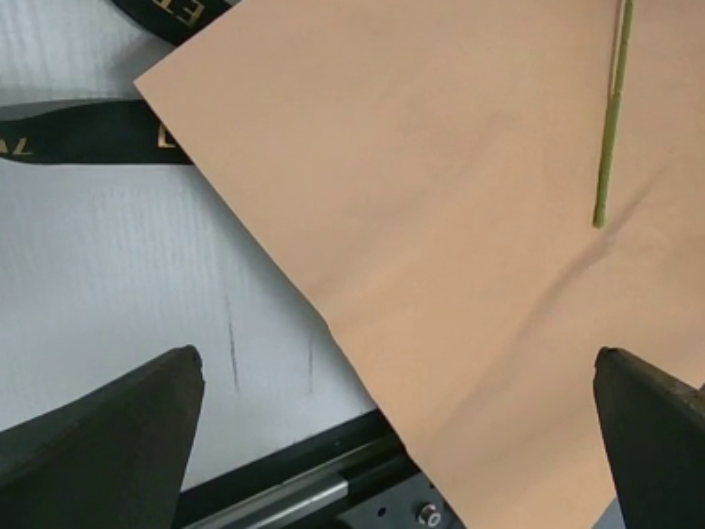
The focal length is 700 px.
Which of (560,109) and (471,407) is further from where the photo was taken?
(471,407)

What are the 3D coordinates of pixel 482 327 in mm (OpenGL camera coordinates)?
(76, -37, -409)

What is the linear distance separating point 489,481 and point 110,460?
0.397 meters

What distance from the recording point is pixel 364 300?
341 millimetres

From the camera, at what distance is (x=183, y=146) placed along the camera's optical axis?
26.5 cm

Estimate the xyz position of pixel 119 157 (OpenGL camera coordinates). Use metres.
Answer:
(-0.083, 0.038, -0.260)

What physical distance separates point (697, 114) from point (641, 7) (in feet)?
0.368

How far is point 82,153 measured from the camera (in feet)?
0.821

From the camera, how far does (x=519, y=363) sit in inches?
17.52

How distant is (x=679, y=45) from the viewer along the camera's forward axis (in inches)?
17.46

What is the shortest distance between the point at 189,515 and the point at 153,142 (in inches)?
7.03

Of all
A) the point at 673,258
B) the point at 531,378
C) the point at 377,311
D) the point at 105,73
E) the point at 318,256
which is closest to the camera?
the point at 105,73

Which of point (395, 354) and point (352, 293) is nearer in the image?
point (352, 293)

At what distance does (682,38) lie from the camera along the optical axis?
44.4 centimetres

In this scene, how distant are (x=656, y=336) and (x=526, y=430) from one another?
0.156 metres

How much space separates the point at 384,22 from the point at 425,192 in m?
0.083

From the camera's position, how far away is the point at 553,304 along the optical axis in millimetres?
451

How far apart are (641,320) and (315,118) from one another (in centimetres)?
35.1

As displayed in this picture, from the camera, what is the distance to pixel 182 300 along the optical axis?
0.972ft

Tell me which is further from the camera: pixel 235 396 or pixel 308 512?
pixel 308 512

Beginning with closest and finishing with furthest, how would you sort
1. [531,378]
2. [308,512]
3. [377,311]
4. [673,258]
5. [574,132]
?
[377,311] < [308,512] < [574,132] < [531,378] < [673,258]

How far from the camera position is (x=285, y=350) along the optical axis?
0.336 m

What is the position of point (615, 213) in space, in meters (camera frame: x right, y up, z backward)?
(0.176, 0.034, -0.465)
